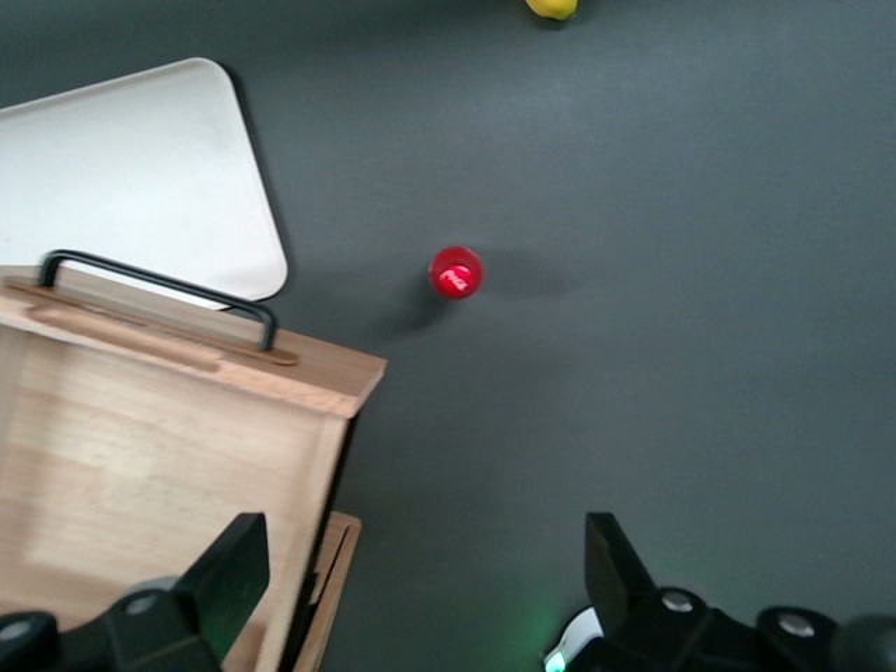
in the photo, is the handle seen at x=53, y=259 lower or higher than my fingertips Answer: higher
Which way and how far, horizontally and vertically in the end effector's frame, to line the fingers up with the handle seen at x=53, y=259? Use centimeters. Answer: 26.2 cm left / 7.8 cm up
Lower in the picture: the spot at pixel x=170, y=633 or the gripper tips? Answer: the spot at pixel x=170, y=633
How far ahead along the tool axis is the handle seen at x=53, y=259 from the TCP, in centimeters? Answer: approximately 21.6 cm
